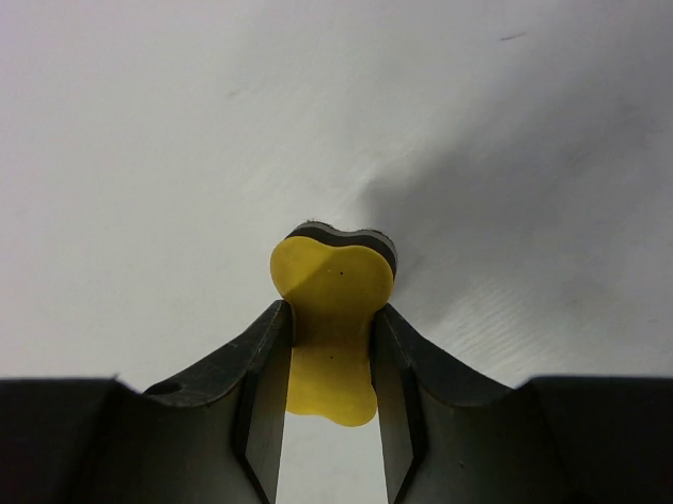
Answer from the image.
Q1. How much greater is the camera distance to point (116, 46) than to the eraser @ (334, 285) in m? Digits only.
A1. 0.082

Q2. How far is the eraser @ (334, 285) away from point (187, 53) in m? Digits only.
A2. 0.144

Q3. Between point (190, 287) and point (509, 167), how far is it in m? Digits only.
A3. 0.173

